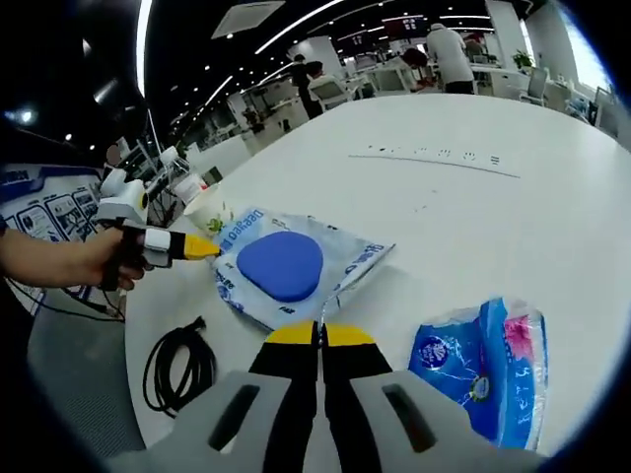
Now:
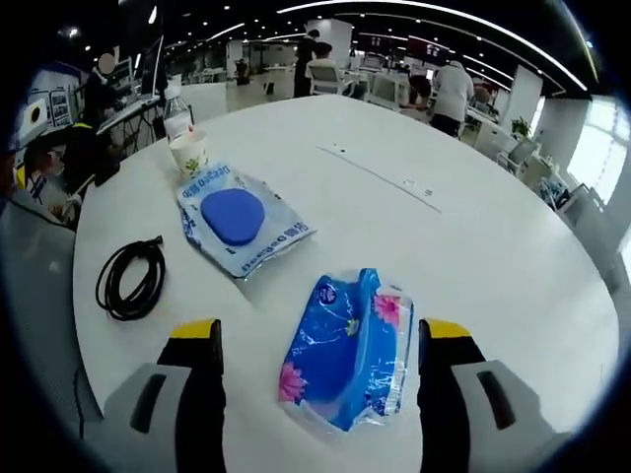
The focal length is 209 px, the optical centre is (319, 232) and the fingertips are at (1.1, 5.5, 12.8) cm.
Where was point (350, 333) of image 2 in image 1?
[477, 398]
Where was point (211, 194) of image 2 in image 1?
[247, 246]
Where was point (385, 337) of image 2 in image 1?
[522, 383]
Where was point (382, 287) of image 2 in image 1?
[508, 314]
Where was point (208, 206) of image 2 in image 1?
[246, 260]
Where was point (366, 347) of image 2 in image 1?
[506, 408]
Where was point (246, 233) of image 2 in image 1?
[305, 282]
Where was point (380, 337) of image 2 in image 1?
[517, 386]
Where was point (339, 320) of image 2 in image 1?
[463, 383]
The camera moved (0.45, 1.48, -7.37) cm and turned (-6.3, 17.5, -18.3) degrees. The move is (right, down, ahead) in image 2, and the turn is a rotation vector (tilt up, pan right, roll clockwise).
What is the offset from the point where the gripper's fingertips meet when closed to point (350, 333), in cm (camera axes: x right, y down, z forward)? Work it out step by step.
Same point in image 1: (477, 398)
Lens distortion: too large to triangulate
Depth ≈ 15.8 cm
Right of the camera ≈ 2.6 cm
Down from the camera ≈ 8.5 cm
From the fingertips = (right, down, depth) - fingertips = (2.6, 8.5, 15.8) - (1.1, 5.5, 12.8) = (1.5, 3.0, 3.0) cm
Between the fingers? no
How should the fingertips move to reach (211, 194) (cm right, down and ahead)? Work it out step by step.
Same point in image 1: (247, 246)
Lens distortion: too large to triangulate
Depth ≈ 27.7 cm
Right of the camera ≈ -16.0 cm
Down from the camera ≈ -5.6 cm
From the fingertips = (right, down, depth) - fingertips = (-16.0, -5.6, 27.7) - (1.1, 5.5, 12.8) = (-17.1, -11.1, 14.9) cm
Between the fingers? no
